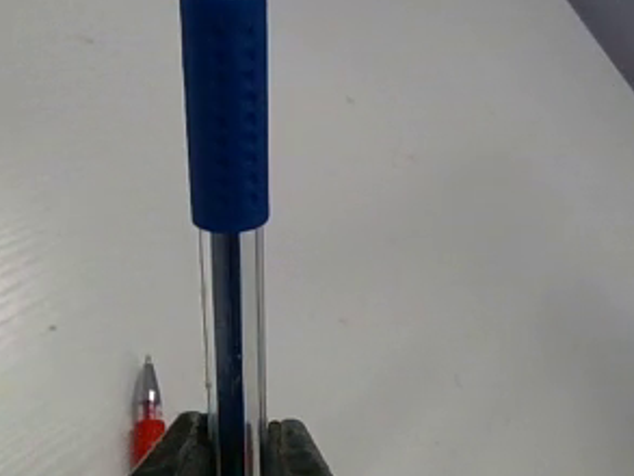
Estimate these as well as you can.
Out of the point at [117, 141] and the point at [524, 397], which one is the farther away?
the point at [524, 397]
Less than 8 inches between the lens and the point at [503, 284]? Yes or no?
no
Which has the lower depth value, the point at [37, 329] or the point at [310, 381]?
the point at [37, 329]
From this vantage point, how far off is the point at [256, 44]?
about 4.1 inches
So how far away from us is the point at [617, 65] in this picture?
about 28.5 inches
